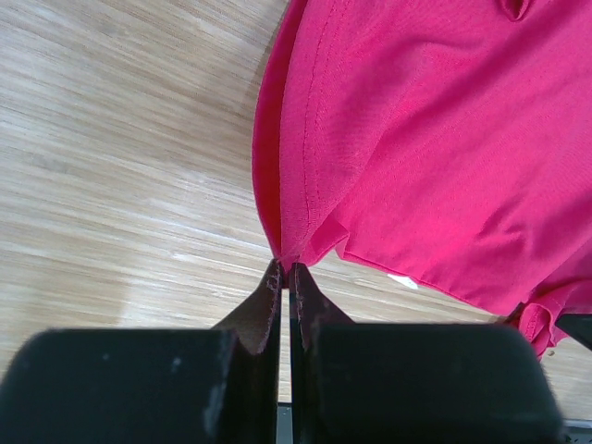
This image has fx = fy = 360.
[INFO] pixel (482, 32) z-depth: 7.9 inches
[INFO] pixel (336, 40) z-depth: 7.1 inches
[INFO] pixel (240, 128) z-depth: 7.4 inches
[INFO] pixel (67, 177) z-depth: 7.0 inches
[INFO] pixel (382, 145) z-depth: 8.4 inches
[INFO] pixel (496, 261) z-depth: 11.2 inches
